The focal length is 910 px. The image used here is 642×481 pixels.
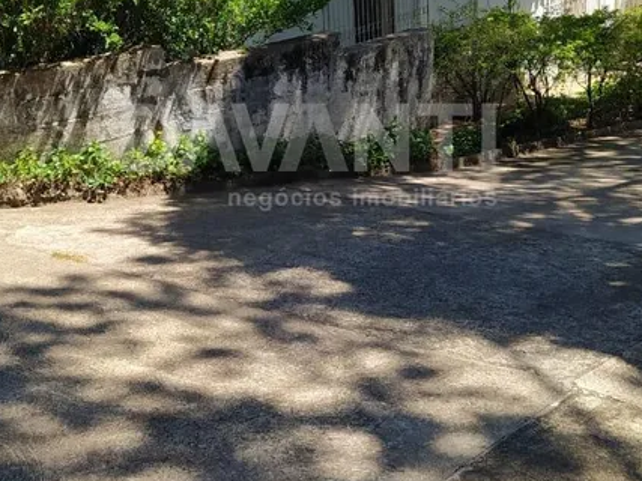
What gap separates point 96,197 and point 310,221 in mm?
1786

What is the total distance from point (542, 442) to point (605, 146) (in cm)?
787

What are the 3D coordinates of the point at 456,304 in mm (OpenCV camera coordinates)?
(727, 338, 4981)

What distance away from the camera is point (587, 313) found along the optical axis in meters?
4.86

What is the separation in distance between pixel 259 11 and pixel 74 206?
235 centimetres

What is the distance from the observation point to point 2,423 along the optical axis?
11.3ft

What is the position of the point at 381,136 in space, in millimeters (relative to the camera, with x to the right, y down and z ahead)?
(603, -1052, 9131)

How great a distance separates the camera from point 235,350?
166 inches

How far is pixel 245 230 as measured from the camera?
6424 millimetres

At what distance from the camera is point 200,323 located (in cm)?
455

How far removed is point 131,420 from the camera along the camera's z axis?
11.5 feet

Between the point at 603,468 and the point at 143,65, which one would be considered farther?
the point at 143,65

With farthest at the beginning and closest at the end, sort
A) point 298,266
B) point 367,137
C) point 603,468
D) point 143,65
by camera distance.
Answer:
point 367,137, point 143,65, point 298,266, point 603,468

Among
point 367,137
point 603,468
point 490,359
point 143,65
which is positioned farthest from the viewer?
point 367,137

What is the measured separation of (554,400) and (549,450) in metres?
0.44

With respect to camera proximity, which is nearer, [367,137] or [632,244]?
[632,244]

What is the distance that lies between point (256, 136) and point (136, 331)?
396cm

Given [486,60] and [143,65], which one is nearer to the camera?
[143,65]

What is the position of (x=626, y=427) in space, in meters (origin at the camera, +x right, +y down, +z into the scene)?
(1.16, 0.71, 3.59)

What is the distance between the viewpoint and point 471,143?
10.0 m

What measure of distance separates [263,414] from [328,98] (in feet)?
17.6

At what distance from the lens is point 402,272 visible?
5513 millimetres

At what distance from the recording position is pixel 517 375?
404 centimetres
